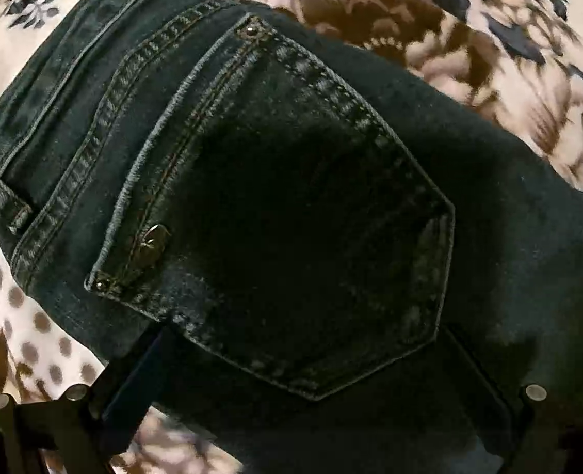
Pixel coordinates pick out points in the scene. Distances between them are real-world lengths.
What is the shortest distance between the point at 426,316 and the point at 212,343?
7.0 cm

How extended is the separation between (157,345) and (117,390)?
0.022 meters

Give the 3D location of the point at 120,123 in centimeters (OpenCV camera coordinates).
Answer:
(-6.3, -4.1, 9.8)

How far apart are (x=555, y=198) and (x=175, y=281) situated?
0.149 m

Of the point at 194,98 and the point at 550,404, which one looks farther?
the point at 194,98

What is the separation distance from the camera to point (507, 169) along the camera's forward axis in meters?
0.096

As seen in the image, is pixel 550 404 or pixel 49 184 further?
pixel 49 184

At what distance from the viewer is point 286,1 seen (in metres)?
0.114

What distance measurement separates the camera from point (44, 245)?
97 millimetres

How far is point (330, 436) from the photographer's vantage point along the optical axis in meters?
0.093

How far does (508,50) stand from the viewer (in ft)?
0.362

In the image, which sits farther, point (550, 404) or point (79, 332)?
point (79, 332)

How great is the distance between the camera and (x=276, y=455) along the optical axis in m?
0.093

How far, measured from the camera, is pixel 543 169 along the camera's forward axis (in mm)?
96

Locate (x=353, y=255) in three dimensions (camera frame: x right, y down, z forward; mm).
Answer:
(19, 6, 96)

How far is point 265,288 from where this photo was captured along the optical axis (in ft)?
0.314

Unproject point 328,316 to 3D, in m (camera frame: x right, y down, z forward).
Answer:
(0.011, 0.025, 0.095)

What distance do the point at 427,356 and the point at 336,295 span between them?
3.9 centimetres

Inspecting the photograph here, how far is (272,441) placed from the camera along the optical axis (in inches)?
3.69

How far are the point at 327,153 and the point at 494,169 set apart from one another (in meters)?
0.063

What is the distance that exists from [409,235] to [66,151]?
0.133m
